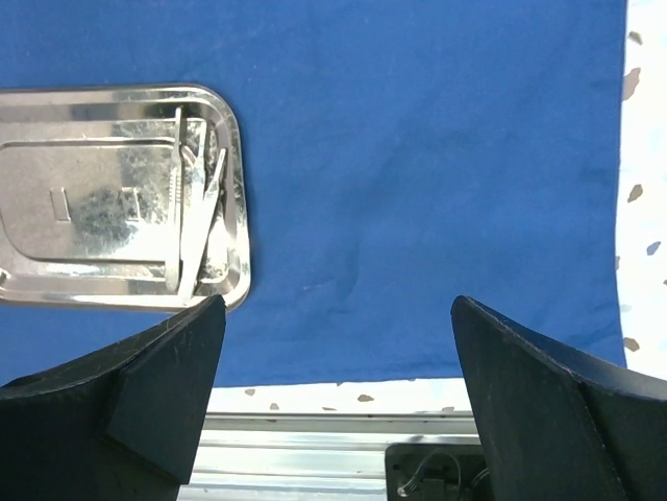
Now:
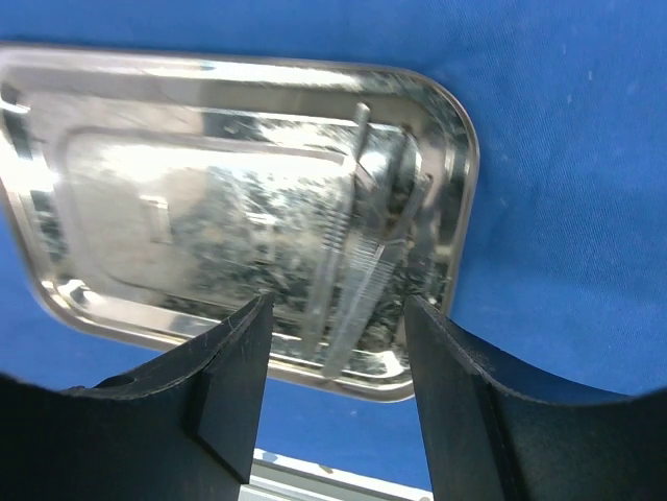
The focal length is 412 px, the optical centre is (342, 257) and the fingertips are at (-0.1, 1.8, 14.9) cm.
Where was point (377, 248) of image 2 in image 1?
[203, 198]
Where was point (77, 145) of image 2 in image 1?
[4, 156]
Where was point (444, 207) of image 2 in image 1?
[233, 163]
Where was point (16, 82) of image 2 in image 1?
out of view
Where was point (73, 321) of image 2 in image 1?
out of view
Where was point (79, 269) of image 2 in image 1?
[1, 255]
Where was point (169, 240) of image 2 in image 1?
[69, 217]
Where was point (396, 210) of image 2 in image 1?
[209, 170]
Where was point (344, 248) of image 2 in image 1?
[182, 201]
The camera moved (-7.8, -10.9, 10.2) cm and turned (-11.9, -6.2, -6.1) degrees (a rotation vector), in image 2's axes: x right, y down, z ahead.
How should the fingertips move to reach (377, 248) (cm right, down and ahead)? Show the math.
Same point in image 1: (203, 198)
Lens distortion: small
With the camera's turn undone = (203, 198) rotated by (11.9, 6.2, 6.1) degrees = (257, 97)
Disparity in y = 97 - 248 = -151 px
Pixels from centre = 97 - 257 = -160 px
Depth = (focal length * move down - pixels from centre * move ahead) / disparity = (412 * (-10.9) - (-160) * 10.2) / (-151) = (-4490.8 - (-1632)) / (-151) = -2858.8 / (-151) = 18.9 cm
Right of the camera = (x - centre x) * depth / focal length = (377 - 342) * 18.9 / 412 = 1.6 cm
Down from the camera = (y - centre y) * depth / focal length = (248 - 257) * 18.9 / 412 = -0.4 cm
Offset = (right, down, depth) - fingertips = (1.6, -0.4, 18.9) - (-0.1, 1.8, 14.9) = (1.7, -2.2, 4.0) cm
Between the fingers? no
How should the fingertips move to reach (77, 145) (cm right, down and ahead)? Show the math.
Same point in image 1: (4, 156)
Lens distortion: small
With the camera's turn undone = (4, 156) rotated by (11.9, 6.2, 6.1) degrees = (66, 37)
Disparity in y = 37 - 145 = -108 px
Pixels from centre = 37 - 257 = -220 px
Depth = (focal length * move down - pixels from centre * move ahead) / disparity = (412 * (-10.9) - (-220) * 10.2) / (-108) = (-4490.8 - (-2244)) / (-108) = -2246.8 / (-108) = 20.8 cm
Right of the camera: about -13.6 cm
Down from the camera: about -5.7 cm
Offset = (right, down, depth) - fingertips = (-13.6, -5.7, 20.8) - (-0.1, 1.8, 14.9) = (-13.5, -7.5, 5.9) cm
Between the fingers? no
